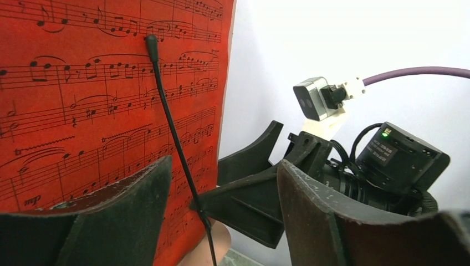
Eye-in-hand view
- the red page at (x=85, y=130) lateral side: left
